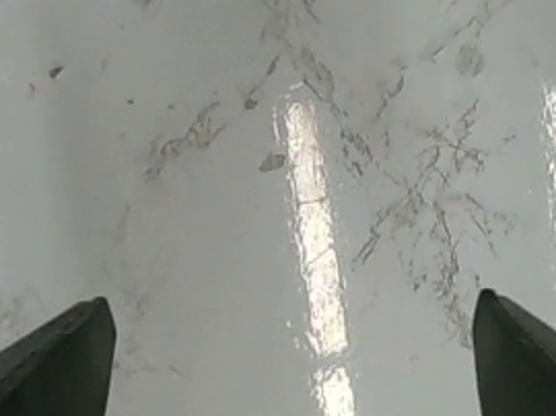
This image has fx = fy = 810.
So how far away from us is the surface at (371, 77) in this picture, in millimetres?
I'd say 322 mm.
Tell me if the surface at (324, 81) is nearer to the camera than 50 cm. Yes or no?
yes
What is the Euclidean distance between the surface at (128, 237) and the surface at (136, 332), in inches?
Looks like 1.5 in.
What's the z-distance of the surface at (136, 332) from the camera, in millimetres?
That's 312 mm.
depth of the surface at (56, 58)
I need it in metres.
Estimated at 0.291 m.
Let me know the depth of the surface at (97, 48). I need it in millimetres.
It's roughly 294 mm from the lens.
